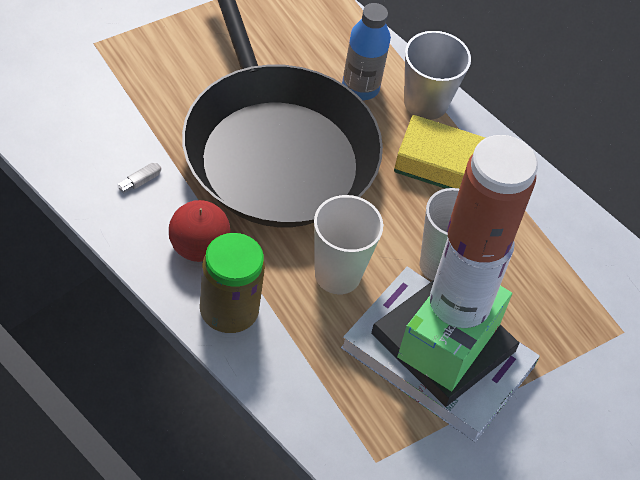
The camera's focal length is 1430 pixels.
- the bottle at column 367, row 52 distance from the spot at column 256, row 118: 0.16 m
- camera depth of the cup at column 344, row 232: 1.64 m
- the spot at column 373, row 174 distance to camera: 1.69 m
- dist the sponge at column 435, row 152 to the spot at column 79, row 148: 0.43 m
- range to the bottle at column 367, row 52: 1.74 m
